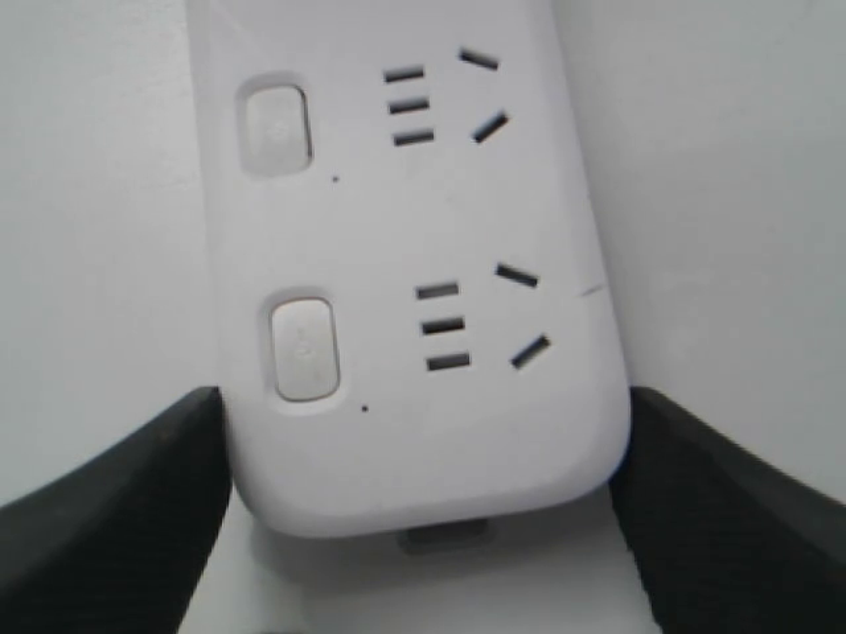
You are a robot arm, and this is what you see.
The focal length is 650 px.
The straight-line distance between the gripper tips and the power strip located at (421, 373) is 0.022m.
